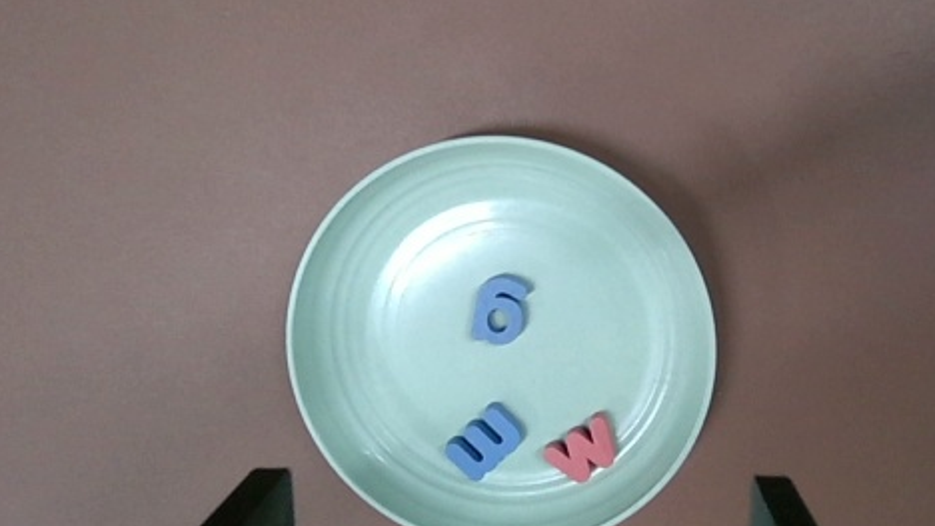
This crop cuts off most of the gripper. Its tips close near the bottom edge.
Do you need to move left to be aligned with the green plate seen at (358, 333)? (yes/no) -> yes
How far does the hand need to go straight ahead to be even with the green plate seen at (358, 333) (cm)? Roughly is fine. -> I'd say 21 cm.
